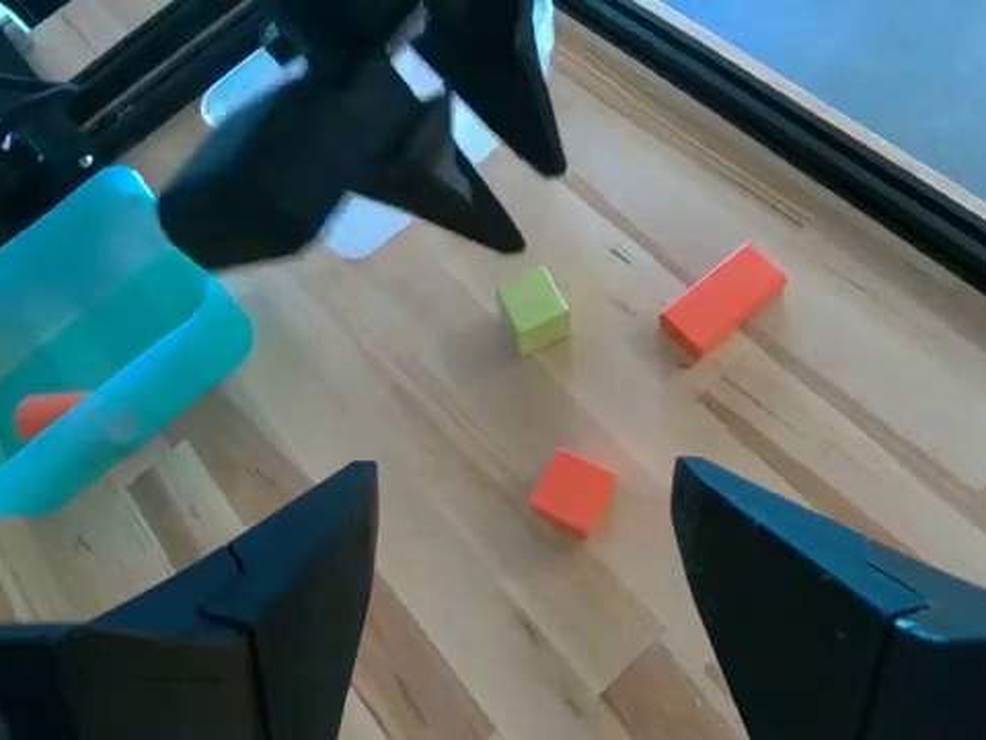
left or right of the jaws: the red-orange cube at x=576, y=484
right
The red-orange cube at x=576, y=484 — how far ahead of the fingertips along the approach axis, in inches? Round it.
roughly 7 in
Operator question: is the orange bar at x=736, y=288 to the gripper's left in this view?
no
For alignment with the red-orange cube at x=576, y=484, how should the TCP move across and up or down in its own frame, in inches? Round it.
right: 2 in; down: 4 in
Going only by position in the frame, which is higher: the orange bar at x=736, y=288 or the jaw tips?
the orange bar at x=736, y=288
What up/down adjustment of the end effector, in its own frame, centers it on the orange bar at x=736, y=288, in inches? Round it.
down: 1 in
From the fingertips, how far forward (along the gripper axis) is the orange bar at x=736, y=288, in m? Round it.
roughly 0.24 m
